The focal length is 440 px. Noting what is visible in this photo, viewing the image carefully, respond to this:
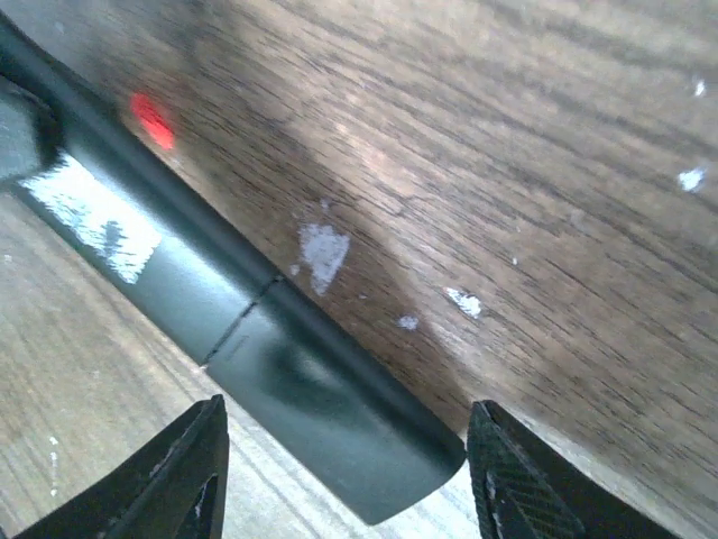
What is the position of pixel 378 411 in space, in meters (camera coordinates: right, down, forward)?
(0.005, 0.033, 0.101)

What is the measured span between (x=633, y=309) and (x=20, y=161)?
0.140 metres

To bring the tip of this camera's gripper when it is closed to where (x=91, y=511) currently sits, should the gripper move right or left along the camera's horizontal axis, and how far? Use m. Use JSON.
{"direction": "left", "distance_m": 0.035}

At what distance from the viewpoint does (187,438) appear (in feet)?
0.247

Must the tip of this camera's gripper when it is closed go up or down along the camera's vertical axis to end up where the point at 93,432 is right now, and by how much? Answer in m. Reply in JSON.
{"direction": "down", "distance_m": 0.039}

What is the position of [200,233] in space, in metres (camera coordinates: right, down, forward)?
(-0.037, -0.009, 0.103)

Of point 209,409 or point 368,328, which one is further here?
point 368,328

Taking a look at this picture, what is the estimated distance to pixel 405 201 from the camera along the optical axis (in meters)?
0.114

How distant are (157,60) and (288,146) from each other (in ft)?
0.216

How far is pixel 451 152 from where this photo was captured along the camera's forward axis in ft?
0.353

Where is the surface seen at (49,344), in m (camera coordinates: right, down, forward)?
(-0.145, 0.035, 0.205)

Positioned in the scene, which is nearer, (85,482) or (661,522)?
(661,522)

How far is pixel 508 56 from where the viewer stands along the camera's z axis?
9.9 centimetres

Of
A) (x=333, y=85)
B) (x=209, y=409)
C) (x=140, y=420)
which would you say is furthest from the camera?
(x=140, y=420)

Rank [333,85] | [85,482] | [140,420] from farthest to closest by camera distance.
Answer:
1. [85,482]
2. [140,420]
3. [333,85]

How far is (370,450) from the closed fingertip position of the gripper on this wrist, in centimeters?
1.2

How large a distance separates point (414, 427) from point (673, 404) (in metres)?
0.055

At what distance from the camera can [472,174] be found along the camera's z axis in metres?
0.106

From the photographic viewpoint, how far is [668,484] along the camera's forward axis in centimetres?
9.3

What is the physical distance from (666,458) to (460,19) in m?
0.109

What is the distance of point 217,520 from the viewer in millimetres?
88

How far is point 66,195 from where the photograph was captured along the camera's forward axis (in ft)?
0.351

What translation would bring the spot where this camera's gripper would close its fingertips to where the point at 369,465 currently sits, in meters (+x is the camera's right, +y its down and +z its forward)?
(0.002, 0.013, 0.009)

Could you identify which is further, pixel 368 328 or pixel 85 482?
pixel 85 482

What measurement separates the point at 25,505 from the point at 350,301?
0.239 m

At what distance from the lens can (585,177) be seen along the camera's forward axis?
94 mm

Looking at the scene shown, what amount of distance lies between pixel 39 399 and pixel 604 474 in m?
0.244
